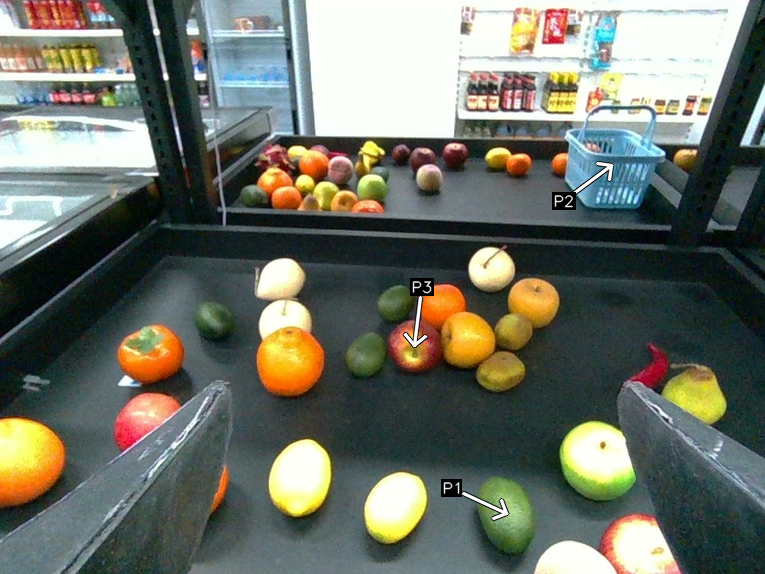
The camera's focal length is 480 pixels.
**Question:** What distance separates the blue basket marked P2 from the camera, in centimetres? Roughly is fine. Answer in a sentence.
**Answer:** Its depth is about 123 cm.

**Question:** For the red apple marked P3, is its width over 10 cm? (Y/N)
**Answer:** N

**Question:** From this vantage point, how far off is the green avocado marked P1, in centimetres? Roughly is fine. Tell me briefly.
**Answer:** Close to 49 cm.

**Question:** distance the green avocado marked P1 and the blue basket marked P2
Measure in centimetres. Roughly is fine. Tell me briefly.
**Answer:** 104 cm

